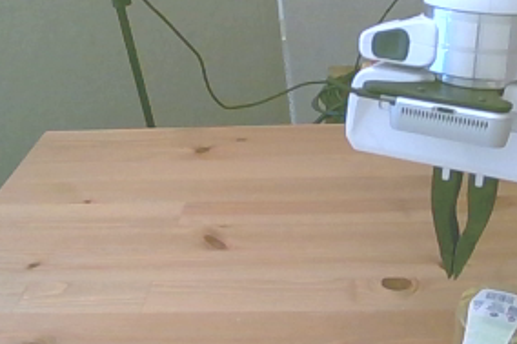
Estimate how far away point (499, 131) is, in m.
0.530
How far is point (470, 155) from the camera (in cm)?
54.5
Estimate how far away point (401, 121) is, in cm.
56.1
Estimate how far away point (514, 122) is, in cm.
52.5
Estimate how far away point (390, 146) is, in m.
0.572
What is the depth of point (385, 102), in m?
0.565
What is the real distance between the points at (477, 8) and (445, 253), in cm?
20.7
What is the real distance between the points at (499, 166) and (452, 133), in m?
0.044
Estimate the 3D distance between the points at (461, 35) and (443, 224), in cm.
16.3
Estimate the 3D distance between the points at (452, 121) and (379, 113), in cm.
6.0
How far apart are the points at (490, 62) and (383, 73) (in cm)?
8.8
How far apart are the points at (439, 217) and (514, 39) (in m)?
0.161
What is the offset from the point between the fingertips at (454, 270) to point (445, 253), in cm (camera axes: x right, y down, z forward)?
-0.9, -1.5, -1.4
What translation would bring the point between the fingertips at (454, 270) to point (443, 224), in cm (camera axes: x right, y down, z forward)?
-1.2, -4.0, -2.1
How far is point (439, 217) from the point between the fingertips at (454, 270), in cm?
5.3
